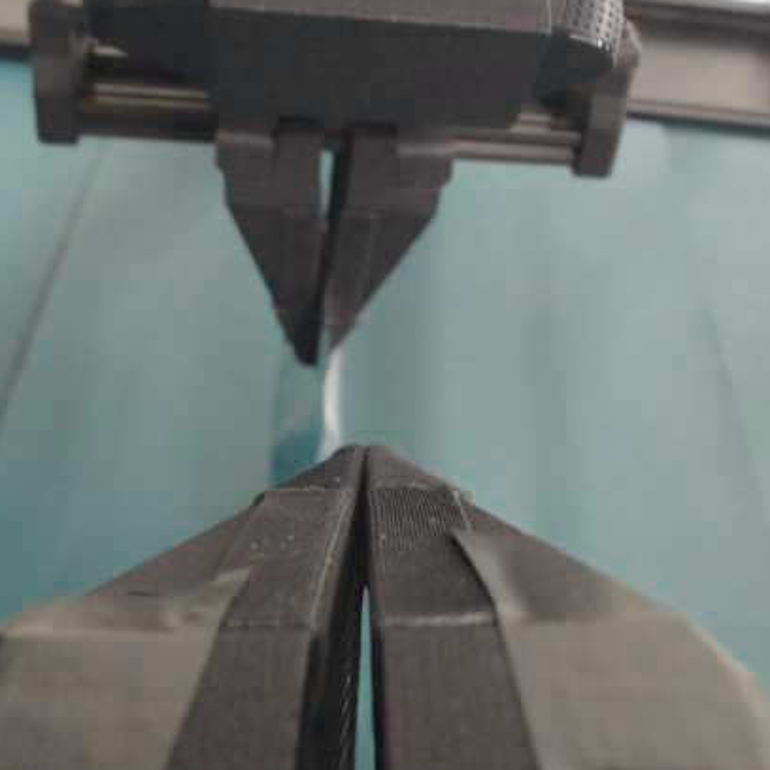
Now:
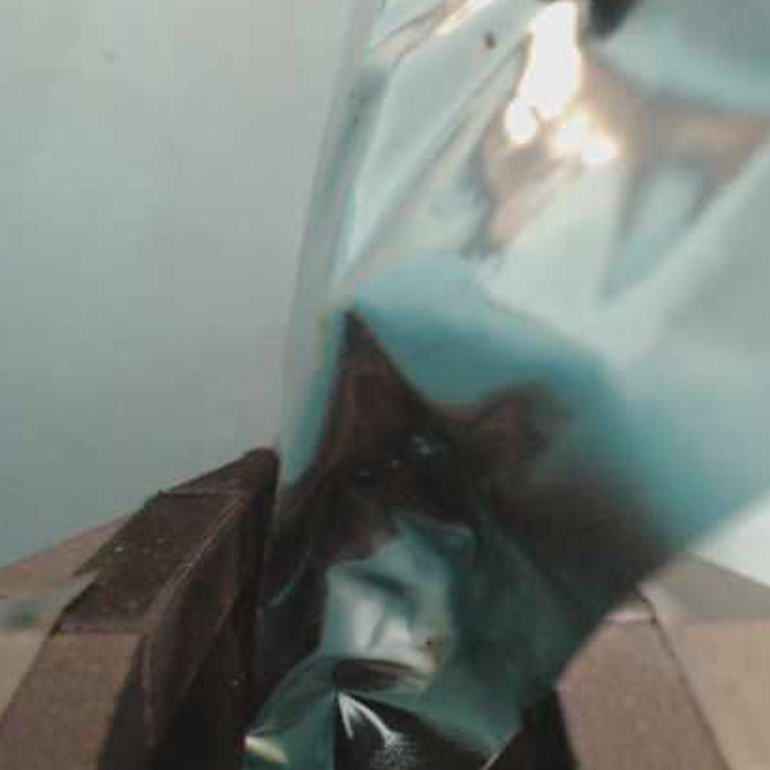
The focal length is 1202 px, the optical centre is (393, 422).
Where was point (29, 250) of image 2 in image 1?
[180, 474]
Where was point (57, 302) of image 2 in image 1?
[194, 493]
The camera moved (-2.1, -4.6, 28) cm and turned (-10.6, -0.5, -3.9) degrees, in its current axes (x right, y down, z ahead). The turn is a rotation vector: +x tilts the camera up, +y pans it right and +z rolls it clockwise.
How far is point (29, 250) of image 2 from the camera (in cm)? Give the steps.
Same point in image 1: (180, 474)
Lens distortion: small
Without the rotation = (180, 474) rotated by (10.6, 0.5, 3.9) degrees = (193, 236)
Disparity in x = 193 - 29 = 164 px
Pixels from centre = 193 - 393 = -200 px
Depth = (focal length * move right - pixels from centre * move ahead) / disparity = (1202 * (-2.1) - (-200) * 28) / 164 = (-2524.2 - (-5600)) / 164 = 3075.8 / 164 = 18.8 cm
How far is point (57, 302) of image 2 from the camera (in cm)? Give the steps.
Same point in image 1: (194, 493)
Lens distortion: small
Without the rotation = (194, 493) rotated by (10.6, 0.5, 3.9) degrees = (207, 256)
Disparity in x = 207 - 57 = 150 px
Pixels from centre = 207 - 393 = -186 px
Depth = (focal length * move right - pixels from centre * move ahead) / disparity = (1202 * (-2.1) - (-186) * 28) / 150 = (-2524.2 - (-5208)) / 150 = 2683.8 / 150 = 17.9 cm
